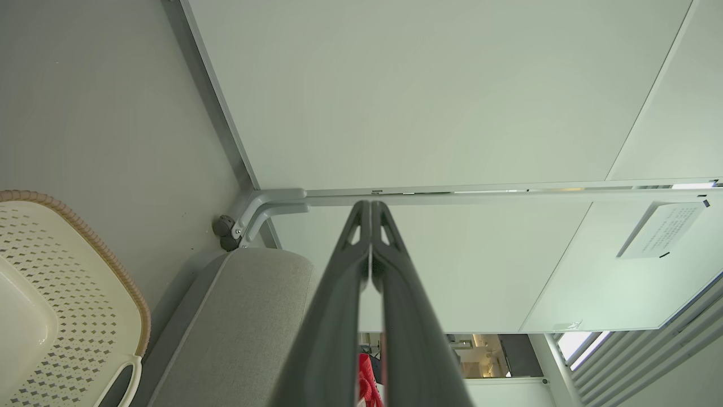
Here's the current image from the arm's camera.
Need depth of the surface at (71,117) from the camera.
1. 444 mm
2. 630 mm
1.
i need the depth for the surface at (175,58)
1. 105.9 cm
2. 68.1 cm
2.
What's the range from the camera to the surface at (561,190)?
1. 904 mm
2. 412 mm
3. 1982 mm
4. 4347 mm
1.
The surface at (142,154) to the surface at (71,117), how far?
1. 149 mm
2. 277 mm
1.
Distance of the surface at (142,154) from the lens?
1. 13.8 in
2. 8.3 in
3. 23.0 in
3.
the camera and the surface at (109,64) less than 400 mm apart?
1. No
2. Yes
1.
